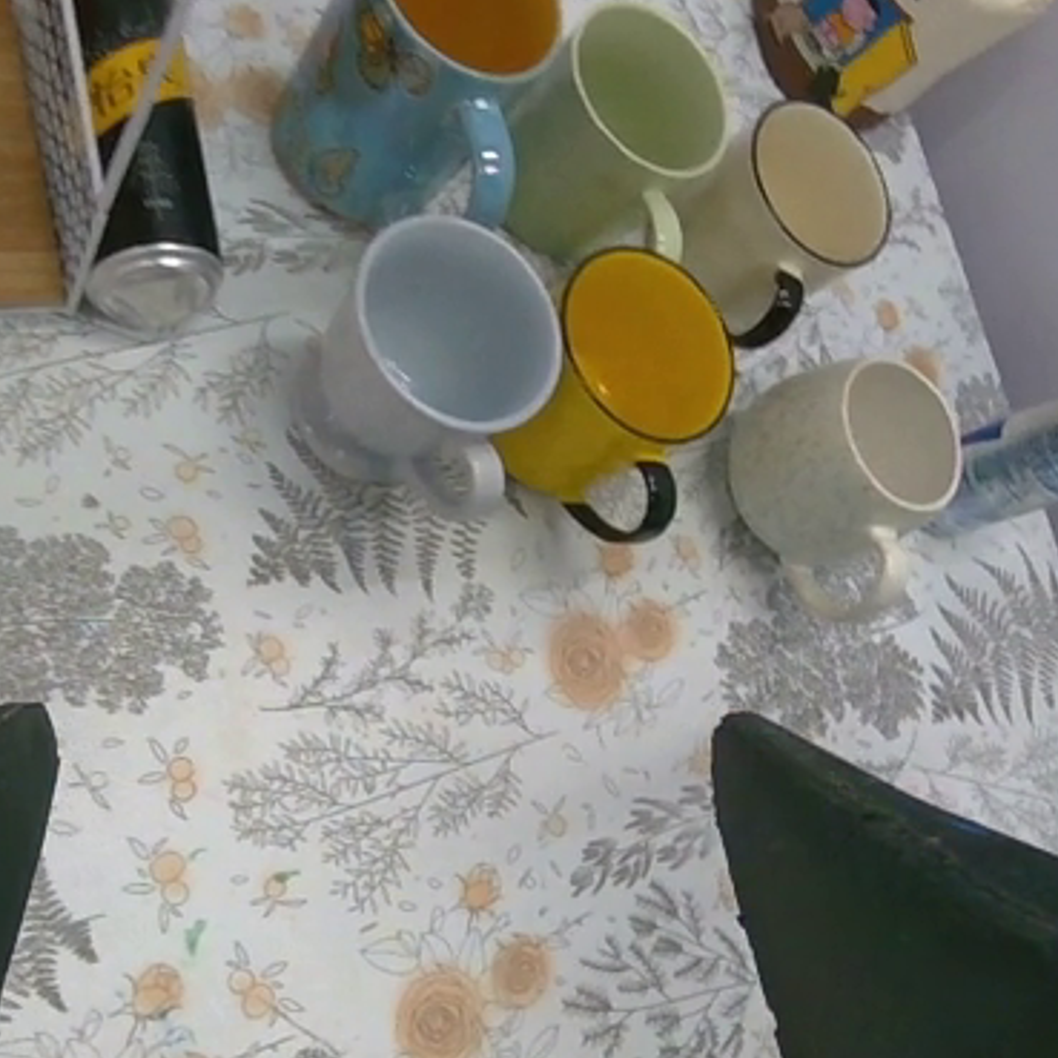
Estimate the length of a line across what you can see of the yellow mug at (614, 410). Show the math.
Physical size ≈ 11.3 cm
Opposite edges: (566, 507), (684, 271)
Size in pixels = √((684 − 566)² + (507 − 271)²) = 264 px
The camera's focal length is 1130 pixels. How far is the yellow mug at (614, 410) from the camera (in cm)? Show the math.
Depth = focal length × physical size ÷ size in pixels = 1130 × 11.3 ÷ 264 = 48.4 cm
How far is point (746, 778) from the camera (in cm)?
13.4
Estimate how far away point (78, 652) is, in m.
0.423
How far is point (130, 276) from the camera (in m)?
0.419
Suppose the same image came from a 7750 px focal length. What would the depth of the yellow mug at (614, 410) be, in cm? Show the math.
Depth = focal length × physical size ÷ size in pixels = 7750 × 11.3 ÷ 264 = 331.7 cm
